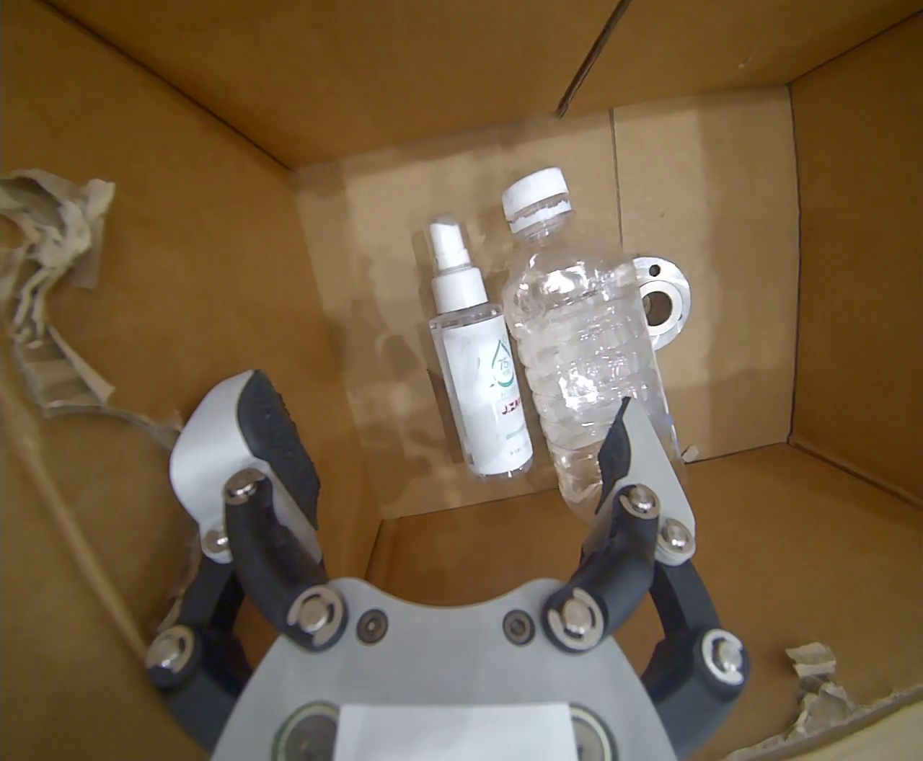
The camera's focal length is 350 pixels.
Prompt: What's the distance to the white spray bottle from the camera position? (Unit: inches) No need to be exact.
Response: around 7 in

Prompt: Compute the real length of the white spray bottle. (Unit: inches) No need to be exact.
Response: around 5 in

Prompt: For a 0.6 in opening, is the white spray bottle narrow enough? True or false?
Response: false

Prompt: Checking: how far is the metal flange from my camera right now? (Unit: inches) No need to be exact.
Response: around 7 in

